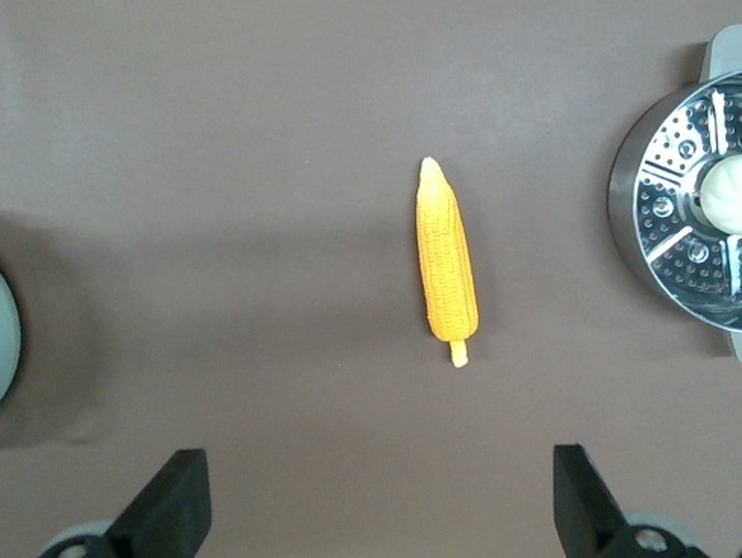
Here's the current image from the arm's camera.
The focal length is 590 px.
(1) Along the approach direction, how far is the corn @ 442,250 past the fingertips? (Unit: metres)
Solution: Ignoring sideways offset, the corn @ 442,250 is ahead of the fingertips along the gripper's axis by 0.392 m.
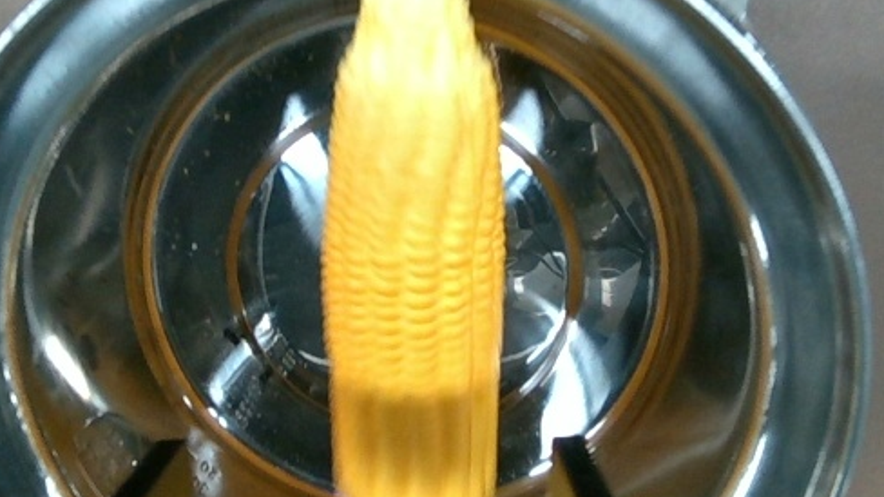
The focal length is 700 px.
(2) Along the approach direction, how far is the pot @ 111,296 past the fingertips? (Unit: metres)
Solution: Ignoring sideways offset, the pot @ 111,296 is ahead of the fingertips along the gripper's axis by 0.067 m.
